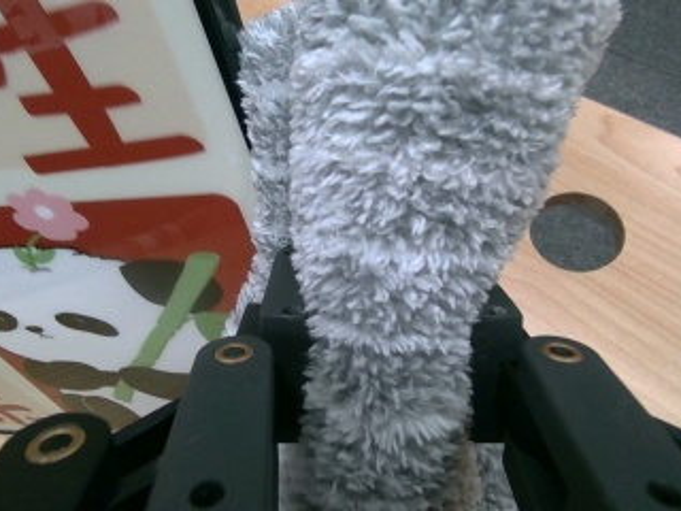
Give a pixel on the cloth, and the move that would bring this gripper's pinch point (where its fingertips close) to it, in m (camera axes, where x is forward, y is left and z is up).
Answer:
[409,213], offset (-0.042, -0.004, 0.015)

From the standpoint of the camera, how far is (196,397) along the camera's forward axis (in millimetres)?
63

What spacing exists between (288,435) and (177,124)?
70 millimetres

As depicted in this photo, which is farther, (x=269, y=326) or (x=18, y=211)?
(x=18, y=211)

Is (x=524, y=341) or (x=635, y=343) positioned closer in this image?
(x=524, y=341)

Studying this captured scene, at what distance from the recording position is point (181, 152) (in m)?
0.107

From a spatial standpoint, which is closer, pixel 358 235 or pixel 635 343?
pixel 358 235

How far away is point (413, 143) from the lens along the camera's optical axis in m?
0.068

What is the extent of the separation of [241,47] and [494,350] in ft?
0.221

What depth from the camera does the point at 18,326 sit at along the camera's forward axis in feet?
0.573

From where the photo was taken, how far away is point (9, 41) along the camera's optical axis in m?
0.088

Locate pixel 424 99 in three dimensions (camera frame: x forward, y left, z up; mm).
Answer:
(66, -12, 22)

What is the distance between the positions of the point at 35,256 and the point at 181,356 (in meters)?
0.065

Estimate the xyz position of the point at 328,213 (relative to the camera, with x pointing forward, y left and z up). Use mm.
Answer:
(74, 2, 7)

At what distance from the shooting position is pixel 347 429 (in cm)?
7.7

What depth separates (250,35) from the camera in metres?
0.079

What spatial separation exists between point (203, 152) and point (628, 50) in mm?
1237

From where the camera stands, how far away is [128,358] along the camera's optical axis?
186mm
